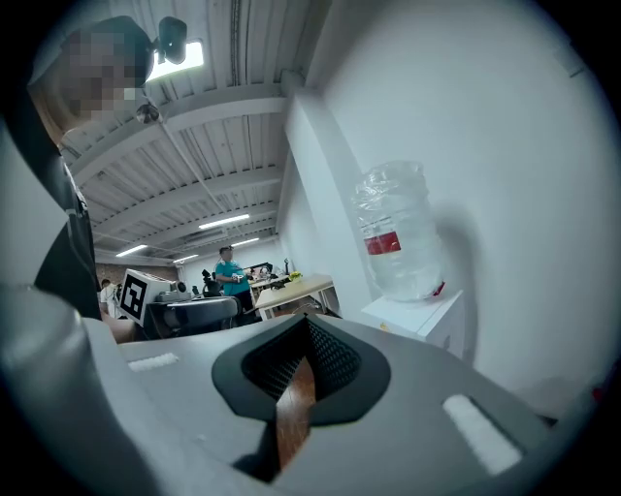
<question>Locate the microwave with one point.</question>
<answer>not visible</answer>
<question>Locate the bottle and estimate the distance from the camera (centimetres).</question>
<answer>[398, 232], 40.3 centimetres</answer>
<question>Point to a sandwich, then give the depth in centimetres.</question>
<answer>no sandwich visible</answer>
